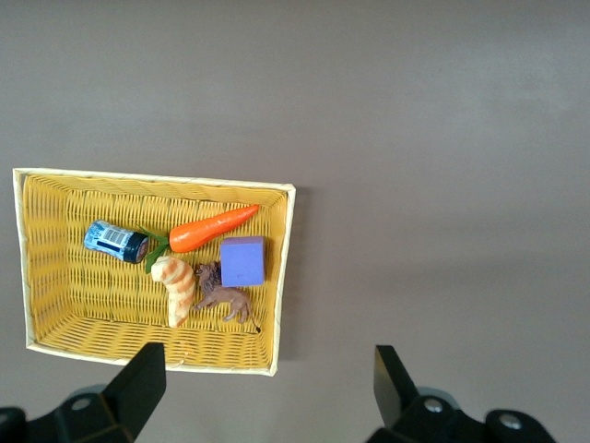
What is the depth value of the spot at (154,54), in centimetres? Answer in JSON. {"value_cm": 52.0}
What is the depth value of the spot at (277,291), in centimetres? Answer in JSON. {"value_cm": 51.3}
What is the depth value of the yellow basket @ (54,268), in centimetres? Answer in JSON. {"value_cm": 55.8}
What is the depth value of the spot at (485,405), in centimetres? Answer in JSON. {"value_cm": 61.6}
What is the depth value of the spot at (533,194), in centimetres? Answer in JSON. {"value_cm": 54.9}
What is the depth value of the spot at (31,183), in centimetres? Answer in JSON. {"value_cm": 50.3}
